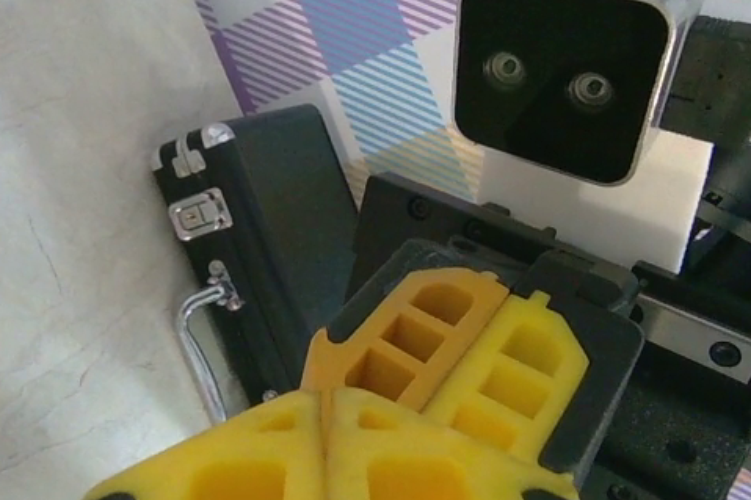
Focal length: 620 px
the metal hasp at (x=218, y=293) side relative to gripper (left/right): Left.
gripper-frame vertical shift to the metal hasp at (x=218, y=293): Down 0.16 metres.
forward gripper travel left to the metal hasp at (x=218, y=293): 0.26 metres.
